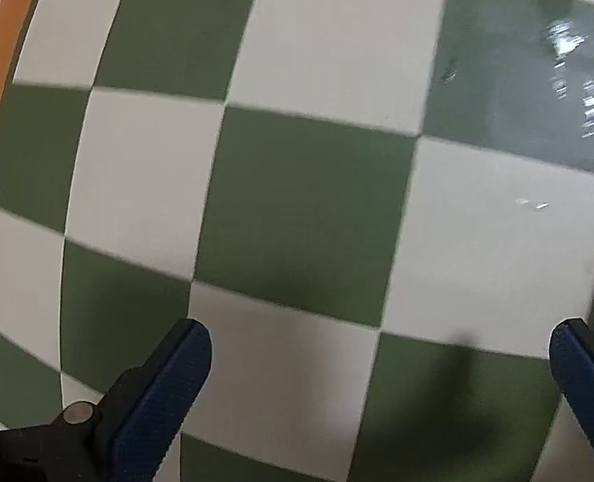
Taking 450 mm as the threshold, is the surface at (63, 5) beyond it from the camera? nope
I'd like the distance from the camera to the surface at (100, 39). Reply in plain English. Its depth is about 194 mm.
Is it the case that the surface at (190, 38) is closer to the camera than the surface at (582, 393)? nope
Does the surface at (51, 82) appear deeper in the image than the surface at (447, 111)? yep
